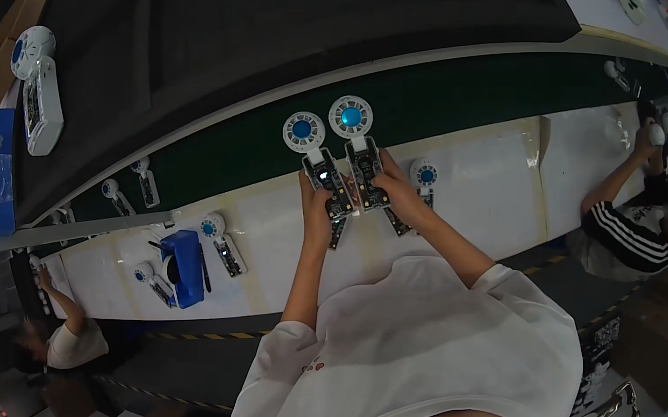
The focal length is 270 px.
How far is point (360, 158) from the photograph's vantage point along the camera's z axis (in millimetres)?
397

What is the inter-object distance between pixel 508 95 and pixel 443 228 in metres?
0.732

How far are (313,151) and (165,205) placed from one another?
0.555m

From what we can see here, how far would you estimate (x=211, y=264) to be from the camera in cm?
67.5

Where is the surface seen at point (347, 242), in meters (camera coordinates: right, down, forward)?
(0.030, 0.076, 0.613)

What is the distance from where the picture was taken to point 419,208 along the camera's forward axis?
36.3 centimetres

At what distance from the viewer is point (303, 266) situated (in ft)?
1.347

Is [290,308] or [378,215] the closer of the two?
[290,308]

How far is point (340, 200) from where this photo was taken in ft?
1.334

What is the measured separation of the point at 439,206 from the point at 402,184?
0.864 ft

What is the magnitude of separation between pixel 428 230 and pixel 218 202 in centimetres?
51.9

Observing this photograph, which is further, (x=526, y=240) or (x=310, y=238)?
(x=526, y=240)

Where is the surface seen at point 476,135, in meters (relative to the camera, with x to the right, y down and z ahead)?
(0.343, -0.172, 0.577)

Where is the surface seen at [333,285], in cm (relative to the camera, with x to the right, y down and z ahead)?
(0.0, 18.3, 63.2)

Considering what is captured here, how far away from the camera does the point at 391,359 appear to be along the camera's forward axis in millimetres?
241

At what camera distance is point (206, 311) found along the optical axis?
70.0cm

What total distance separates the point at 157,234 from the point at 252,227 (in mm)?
321

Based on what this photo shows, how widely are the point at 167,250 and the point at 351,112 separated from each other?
0.549 meters

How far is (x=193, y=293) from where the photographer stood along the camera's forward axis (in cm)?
64.3

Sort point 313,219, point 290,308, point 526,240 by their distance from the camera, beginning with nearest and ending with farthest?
point 313,219 < point 290,308 < point 526,240

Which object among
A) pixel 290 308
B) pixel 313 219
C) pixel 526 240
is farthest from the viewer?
pixel 526 240

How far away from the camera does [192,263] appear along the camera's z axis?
25.75 inches

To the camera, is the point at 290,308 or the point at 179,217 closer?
the point at 290,308
